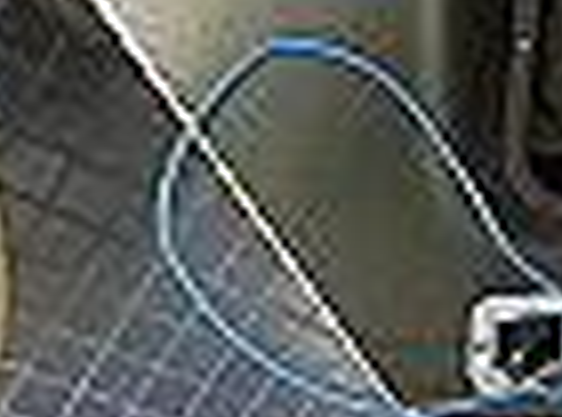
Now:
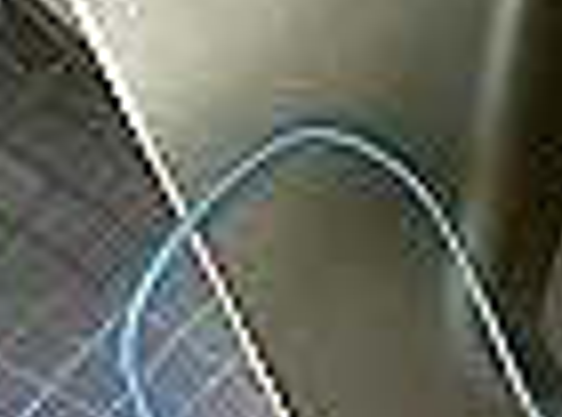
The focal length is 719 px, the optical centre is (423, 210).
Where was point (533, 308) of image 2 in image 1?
[498, 158]
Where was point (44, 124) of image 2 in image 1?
[53, 108]
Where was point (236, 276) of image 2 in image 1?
[246, 174]
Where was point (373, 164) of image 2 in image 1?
[341, 60]
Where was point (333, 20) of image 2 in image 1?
out of view
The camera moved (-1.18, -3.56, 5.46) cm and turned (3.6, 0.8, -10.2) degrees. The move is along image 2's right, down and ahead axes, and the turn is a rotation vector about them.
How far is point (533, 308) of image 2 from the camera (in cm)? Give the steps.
Match in image 1: (498, 158)
Lens distortion: small
With the camera's turn undone = (498, 158) rotated by (-3.6, -0.8, 10.2) degrees = (492, 216)
Disparity in y = 216 - 308 = -92 px
Pixels from centre = 216 - 210 = 6 px
Depth = (focal length × move down - pixels from centre × move ahead) / disparity = (719 × (-3.56) - 6 × 5.46) / (-92) = (-2559.64 - 32.76) / (-92) = -2592.4 / (-92) = 28.2 cm
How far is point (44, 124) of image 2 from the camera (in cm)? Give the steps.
Match in image 1: (53, 108)
Lens distortion: small
With the camera's turn undone = (53, 108) rotated by (-3.6, -0.8, 10.2) degrees = (64, 89)
Disparity in y = 89 - 124 = -35 px
Pixels from centre = 89 - 210 = -121 px
Depth = (focal length × move down - pixels from centre × move ahead) / disparity = (719 × (-3.56) - (-121) × 5.46) / (-35) = (-2559.64 - (-660.66)) / (-35) = -1898.98 / (-35) = 54.3 cm
